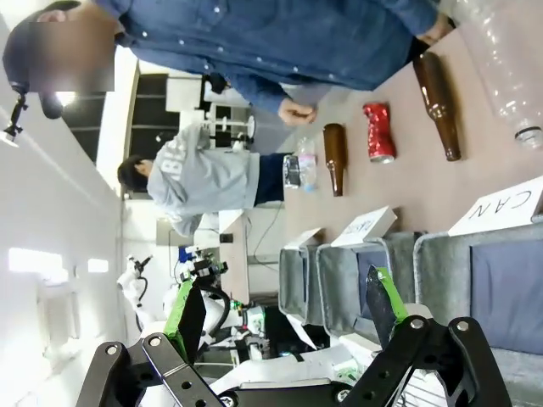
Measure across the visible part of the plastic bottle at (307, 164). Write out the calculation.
True size ≈ 16.5 cm
Edges: (307, 137), (307, 191)
Apparent size = 191 − 137 = 54 px
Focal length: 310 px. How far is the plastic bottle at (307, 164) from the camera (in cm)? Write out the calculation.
Depth = focal length × true size ÷ apparent size = 310 × 16.5 ÷ 54 = 94.7 cm
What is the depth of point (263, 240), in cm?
206.7
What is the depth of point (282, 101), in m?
0.798
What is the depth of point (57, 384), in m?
1.942
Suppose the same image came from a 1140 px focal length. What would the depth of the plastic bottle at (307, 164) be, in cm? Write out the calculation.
Depth = focal length × true size ÷ apparent size = 1140 × 16.5 ÷ 54 = 348.3 cm
